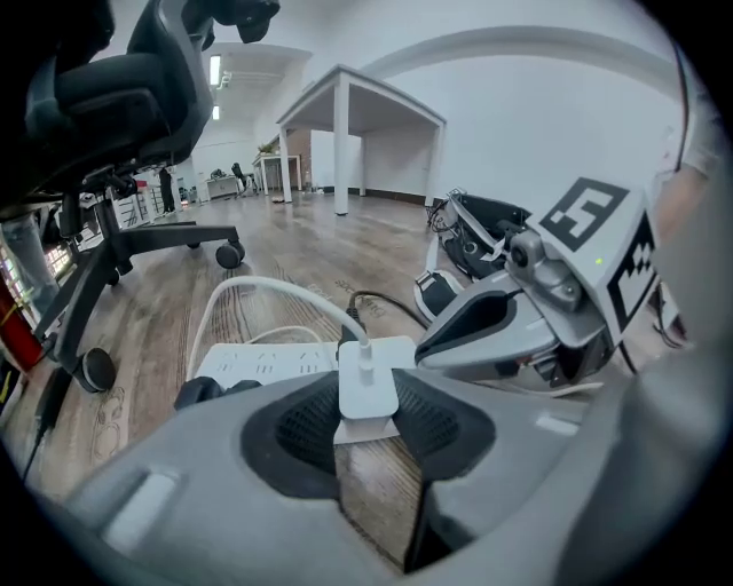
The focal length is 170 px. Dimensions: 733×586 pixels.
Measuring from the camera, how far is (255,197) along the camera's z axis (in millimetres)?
2434

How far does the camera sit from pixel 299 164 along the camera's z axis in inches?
113.83

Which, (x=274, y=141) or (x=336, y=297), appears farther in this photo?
(x=274, y=141)

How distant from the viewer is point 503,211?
1.615 ft

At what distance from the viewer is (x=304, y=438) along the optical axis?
0.227 feet

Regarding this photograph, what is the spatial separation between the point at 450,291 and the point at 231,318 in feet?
1.086

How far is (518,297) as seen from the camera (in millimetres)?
107

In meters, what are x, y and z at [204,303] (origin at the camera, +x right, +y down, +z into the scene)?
(-0.296, 0.028, 0.251)

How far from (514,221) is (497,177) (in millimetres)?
807

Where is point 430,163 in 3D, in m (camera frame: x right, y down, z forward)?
(0.557, -1.079, 1.233)

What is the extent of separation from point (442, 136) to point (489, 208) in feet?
3.577

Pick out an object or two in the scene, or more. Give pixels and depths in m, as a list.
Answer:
- charger (367, 389): 0.100 m
- strip (269, 364): 0.143 m

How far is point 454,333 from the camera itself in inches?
5.42

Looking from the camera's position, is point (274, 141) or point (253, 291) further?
point (274, 141)

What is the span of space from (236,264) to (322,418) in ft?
1.358

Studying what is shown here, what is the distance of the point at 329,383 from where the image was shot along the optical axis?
9.6cm

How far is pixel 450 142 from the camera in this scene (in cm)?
104.0
